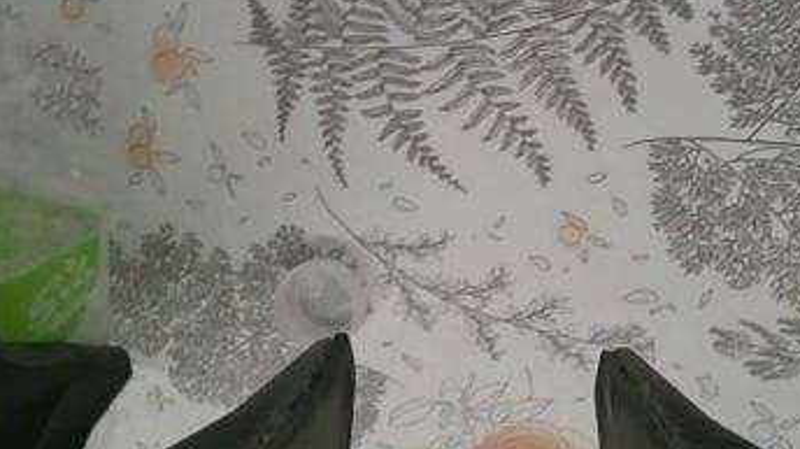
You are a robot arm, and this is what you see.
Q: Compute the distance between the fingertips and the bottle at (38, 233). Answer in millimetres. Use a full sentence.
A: Measured at the fingertips, my distance to the bottle at (38, 233) is 215 mm.
